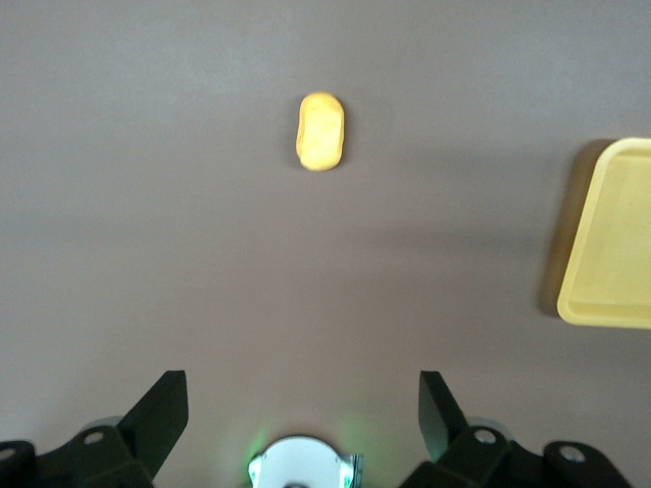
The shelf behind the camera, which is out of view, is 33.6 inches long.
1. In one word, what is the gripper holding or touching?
Nothing
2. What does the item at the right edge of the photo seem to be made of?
Probably plastic
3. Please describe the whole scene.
A small, rounded yellow object lies on a plain grey surface, and a pale yellow tray is partly in view on the right. Two black gripper fingers reach in from the bottom corners. Between them is a white rounded part with a greenish glow around it.
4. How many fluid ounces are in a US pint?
There are 16 fluid ounces in a US pint.
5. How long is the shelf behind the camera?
33.6 inches
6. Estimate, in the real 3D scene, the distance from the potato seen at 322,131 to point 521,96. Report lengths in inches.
About 9.9 inches.
